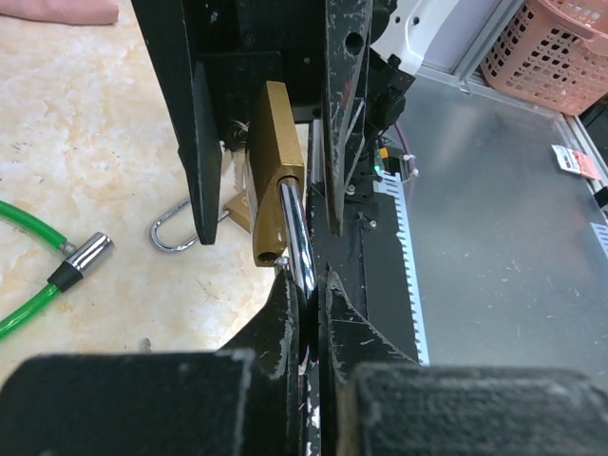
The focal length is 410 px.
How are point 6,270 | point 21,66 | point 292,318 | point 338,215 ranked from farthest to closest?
1. point 21,66
2. point 6,270
3. point 338,215
4. point 292,318

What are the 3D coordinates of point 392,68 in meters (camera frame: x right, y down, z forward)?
(0.093, -0.166, 0.425)

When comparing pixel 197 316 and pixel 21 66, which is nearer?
pixel 197 316

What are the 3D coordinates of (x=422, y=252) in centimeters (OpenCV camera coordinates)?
(14.4, 3.0, 49.9)

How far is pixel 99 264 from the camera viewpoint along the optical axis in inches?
14.75

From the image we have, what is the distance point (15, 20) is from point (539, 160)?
32.16 inches

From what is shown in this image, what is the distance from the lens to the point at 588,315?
0.52 metres

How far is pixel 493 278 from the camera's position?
1.668 ft

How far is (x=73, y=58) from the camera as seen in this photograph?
0.52m

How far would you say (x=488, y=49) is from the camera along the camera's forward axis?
0.76 m

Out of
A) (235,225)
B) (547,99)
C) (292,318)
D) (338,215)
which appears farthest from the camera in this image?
(547,99)

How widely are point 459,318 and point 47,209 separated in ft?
1.44

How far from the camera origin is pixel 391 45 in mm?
420

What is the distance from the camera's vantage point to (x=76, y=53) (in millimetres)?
524

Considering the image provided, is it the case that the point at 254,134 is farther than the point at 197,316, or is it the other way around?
the point at 197,316

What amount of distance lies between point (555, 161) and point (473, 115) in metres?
0.17

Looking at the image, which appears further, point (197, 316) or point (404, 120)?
point (404, 120)

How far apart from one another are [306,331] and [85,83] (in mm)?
505

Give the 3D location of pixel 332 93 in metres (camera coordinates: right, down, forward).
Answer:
(0.012, -0.055, 0.167)

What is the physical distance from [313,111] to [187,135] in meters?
0.07

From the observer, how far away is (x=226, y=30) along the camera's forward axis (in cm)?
18.7

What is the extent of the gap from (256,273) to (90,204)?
177 mm

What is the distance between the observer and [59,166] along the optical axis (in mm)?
420
